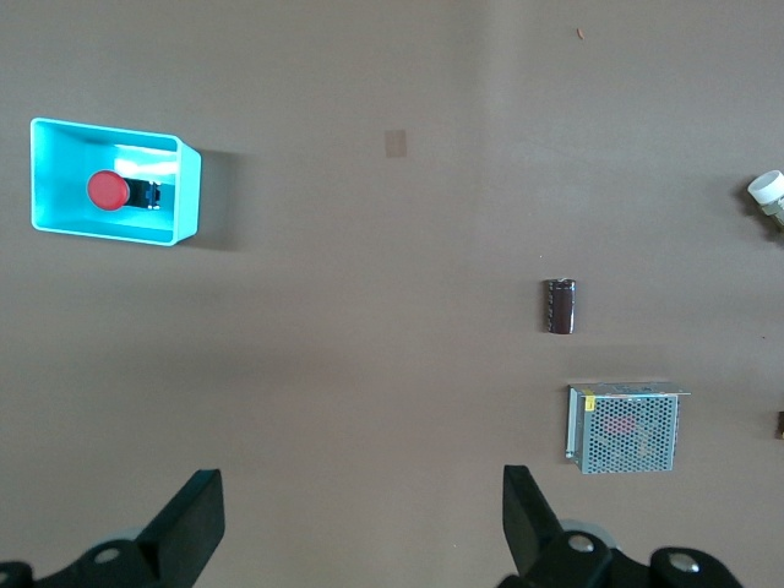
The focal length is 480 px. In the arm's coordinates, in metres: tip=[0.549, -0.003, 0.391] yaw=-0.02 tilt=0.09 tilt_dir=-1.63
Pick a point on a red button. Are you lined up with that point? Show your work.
Red button: at (107, 189)
Spot straight below the gripper: (388, 289)
Gap right in the picture ≈ -0.272 m
Gap up in the picture ≈ 0.118 m
Picture right, in the arm's axes = (cos(yaw), sin(yaw)) = (cos(-0.02), sin(-0.02)) = (1.000, -0.020)
Picture up, in the arm's axes = (-sin(yaw), cos(yaw)) = (0.020, 1.000)
Move = gap right × picture right + gap up × picture up = -0.272 × (1.000, -0.020) + 0.118 × (0.020, 1.000) = (-0.270, 0.123) m
Goal = tip + move = (0.549, -0.003) + (-0.270, 0.123) = (0.279, 0.120) m
Length of the move = √((-0.270)² + 0.123²) = 0.297 m
Lined up (within 0.02 m)? 0.297 ≥ 0.02, so no
